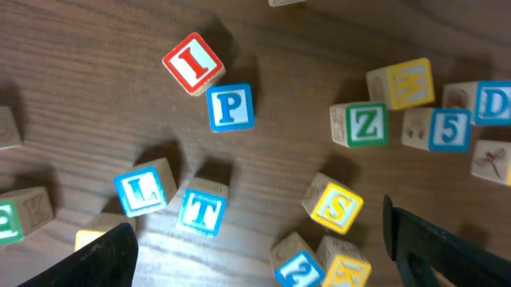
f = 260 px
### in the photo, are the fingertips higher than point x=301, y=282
yes

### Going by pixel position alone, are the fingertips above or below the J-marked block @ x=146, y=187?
below

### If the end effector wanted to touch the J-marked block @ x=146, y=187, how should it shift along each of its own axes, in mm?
left 74; down 31; forward 76

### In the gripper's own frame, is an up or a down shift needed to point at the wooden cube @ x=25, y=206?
down

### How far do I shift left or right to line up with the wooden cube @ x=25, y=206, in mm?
left 164

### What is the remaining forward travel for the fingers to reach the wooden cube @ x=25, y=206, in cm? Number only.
7.6

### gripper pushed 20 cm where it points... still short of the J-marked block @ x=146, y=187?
no

